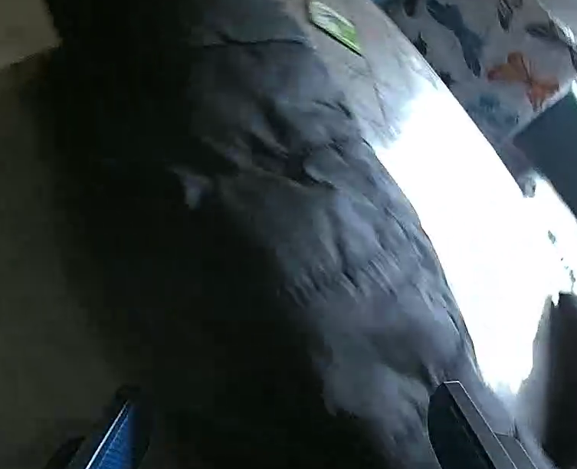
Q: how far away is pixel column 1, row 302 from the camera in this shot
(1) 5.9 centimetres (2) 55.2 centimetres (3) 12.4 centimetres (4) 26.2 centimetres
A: (3) 12.4 centimetres
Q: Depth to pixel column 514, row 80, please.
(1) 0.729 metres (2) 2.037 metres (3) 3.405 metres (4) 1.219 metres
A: (4) 1.219 metres
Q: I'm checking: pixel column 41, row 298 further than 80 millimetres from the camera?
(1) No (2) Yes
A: (2) Yes
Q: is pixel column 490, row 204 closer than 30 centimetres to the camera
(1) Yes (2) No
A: (2) No
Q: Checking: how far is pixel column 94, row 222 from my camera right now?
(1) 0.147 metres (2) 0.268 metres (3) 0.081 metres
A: (1) 0.147 metres
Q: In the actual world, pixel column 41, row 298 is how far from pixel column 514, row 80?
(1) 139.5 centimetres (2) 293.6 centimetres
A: (1) 139.5 centimetres
